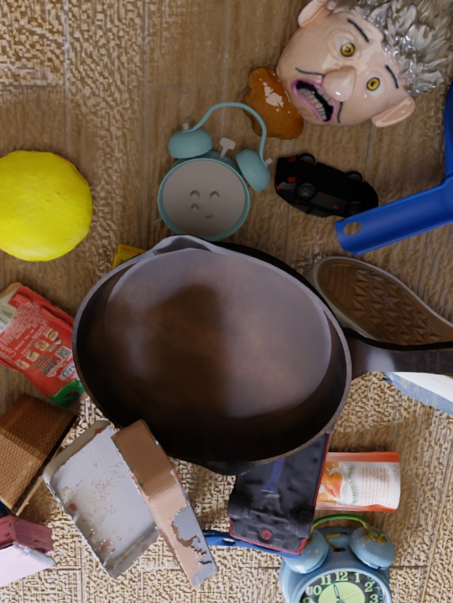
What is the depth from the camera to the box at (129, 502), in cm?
68.9
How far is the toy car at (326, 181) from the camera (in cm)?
63.7
